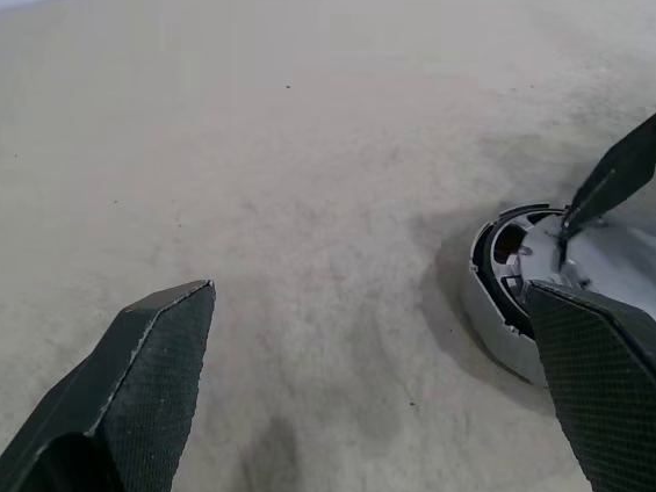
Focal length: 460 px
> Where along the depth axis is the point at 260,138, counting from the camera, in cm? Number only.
32.8
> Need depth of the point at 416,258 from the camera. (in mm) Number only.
243
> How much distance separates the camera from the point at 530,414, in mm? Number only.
181
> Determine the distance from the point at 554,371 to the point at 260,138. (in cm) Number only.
27.5
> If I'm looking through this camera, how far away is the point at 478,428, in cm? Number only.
17.8
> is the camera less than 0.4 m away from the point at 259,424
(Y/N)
Y
